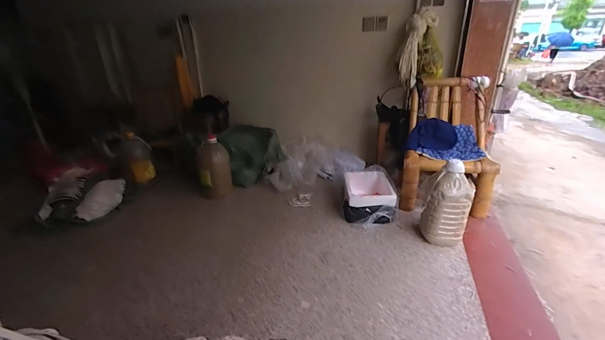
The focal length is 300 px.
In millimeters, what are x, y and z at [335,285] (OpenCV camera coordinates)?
(134, 464, 1191)

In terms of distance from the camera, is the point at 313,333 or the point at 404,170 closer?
the point at 313,333

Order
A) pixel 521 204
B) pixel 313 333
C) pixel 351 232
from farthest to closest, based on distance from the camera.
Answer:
pixel 521 204
pixel 351 232
pixel 313 333

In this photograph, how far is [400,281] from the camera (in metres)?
1.204

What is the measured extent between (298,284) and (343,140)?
1422 millimetres

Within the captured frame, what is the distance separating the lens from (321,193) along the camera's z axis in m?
1.871

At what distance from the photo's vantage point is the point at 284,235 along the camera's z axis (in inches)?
56.46

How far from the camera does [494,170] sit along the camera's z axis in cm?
145.1

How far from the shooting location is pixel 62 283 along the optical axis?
138.9 cm

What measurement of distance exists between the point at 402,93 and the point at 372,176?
0.544 metres

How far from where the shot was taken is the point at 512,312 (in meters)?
1.037

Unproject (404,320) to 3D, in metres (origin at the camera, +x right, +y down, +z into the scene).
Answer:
(0.358, 0.527, 1.037)

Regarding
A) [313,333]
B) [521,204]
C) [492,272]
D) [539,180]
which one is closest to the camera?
[313,333]

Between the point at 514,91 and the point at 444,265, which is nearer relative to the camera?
the point at 444,265

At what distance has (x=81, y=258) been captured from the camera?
4.718ft

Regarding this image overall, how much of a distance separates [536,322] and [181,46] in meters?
2.330

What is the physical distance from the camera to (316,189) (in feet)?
6.237

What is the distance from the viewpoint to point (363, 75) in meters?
2.177

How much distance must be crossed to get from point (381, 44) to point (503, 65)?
75.2cm

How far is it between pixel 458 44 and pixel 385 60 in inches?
18.00

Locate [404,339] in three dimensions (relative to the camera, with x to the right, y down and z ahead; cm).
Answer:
(33.5, 55.6, 97.4)

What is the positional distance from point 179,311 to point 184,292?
0.210 ft

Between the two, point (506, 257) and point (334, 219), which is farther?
point (334, 219)
